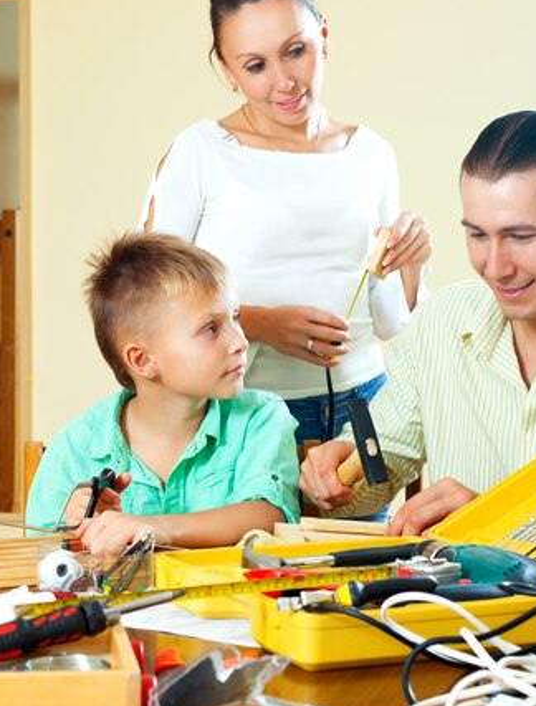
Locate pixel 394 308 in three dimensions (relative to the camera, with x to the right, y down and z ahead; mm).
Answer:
(248, -88, 2688)

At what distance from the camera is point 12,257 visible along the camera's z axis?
5.05m

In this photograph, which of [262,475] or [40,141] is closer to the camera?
[262,475]

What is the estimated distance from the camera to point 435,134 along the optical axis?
4.70m

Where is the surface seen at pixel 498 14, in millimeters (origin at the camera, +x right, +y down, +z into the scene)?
(778, -1143, 4615)

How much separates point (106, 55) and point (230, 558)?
3.81 meters

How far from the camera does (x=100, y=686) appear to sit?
0.88 meters

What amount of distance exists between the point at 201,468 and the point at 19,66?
3231mm

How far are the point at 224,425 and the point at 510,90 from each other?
2811mm

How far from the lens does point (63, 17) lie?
16.3ft

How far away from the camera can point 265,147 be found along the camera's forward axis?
258cm

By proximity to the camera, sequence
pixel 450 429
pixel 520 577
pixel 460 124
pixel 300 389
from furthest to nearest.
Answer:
pixel 460 124 → pixel 300 389 → pixel 450 429 → pixel 520 577

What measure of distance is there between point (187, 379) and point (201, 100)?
2893 mm

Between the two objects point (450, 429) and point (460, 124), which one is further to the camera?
point (460, 124)

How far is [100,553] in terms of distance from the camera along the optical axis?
1576 millimetres

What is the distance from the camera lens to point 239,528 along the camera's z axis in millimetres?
1860

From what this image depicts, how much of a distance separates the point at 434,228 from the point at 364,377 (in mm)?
2140

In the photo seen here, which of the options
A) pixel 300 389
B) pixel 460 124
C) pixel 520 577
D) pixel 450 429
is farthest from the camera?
pixel 460 124

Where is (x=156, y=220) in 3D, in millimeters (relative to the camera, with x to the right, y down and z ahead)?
(-205, -243, 2531)

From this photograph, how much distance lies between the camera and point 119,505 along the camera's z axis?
1824mm

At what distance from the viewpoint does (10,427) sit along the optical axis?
509cm

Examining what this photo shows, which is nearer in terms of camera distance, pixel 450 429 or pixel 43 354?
pixel 450 429

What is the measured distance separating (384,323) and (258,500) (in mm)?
816
